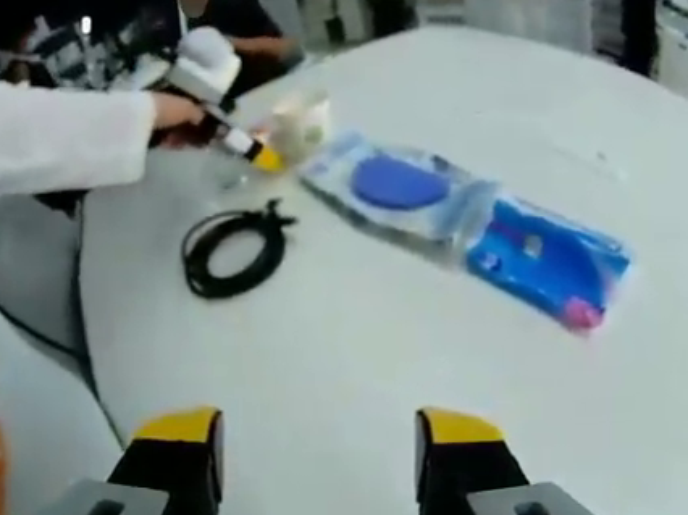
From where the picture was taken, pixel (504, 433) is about 18.4 centimeters away.
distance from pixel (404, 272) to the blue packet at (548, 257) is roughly 12.8 centimeters
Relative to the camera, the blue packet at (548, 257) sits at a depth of 25.5 centimeters.
